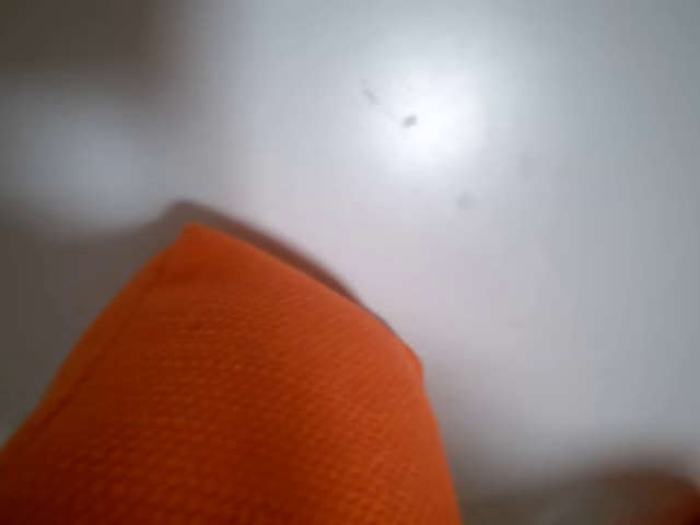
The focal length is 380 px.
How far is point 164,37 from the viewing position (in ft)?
0.208

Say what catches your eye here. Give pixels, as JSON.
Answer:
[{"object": "white table", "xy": [524, 218]}, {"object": "bag", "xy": [241, 406]}]

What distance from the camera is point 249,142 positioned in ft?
0.246

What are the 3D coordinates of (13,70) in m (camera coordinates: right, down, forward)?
(-0.055, -0.033, 0.061)

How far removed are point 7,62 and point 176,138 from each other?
28 mm

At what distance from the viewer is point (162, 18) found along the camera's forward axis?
6.2cm

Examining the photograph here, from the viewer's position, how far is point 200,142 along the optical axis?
73 millimetres

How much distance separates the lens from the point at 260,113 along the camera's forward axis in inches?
2.85

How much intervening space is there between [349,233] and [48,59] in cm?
6.3

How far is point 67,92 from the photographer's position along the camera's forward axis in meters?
0.065

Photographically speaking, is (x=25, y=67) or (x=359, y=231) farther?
(x=359, y=231)

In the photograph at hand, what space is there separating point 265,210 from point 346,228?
19mm

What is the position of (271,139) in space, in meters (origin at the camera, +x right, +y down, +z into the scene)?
(-0.015, -0.025, 0.076)

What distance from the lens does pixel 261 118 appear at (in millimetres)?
73

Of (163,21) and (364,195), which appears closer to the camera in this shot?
(163,21)

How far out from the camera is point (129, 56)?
0.210 feet
